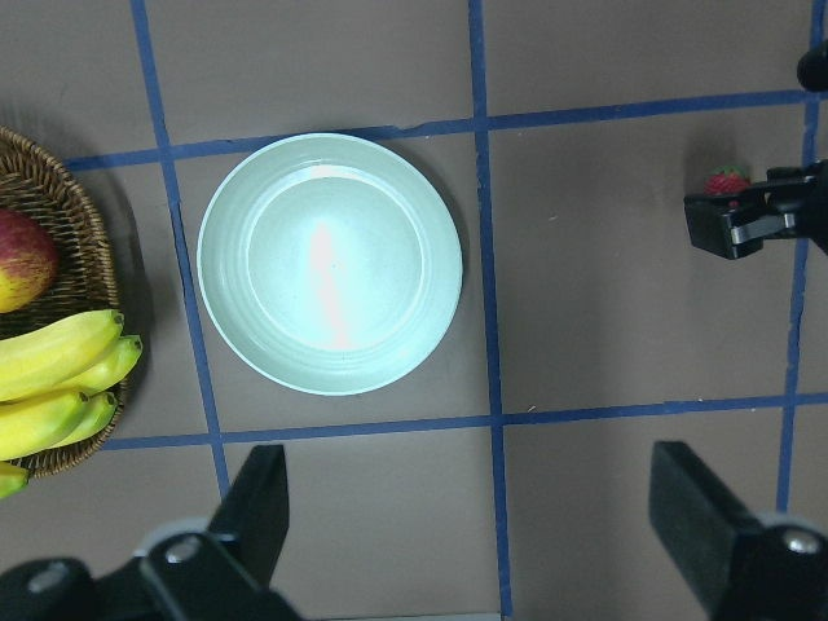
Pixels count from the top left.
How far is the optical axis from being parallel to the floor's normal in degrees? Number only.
15

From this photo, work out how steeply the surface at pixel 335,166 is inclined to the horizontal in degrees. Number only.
21

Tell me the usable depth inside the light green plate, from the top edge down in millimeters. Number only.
17

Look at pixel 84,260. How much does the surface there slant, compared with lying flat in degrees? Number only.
28

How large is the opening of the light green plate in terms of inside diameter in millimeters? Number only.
186

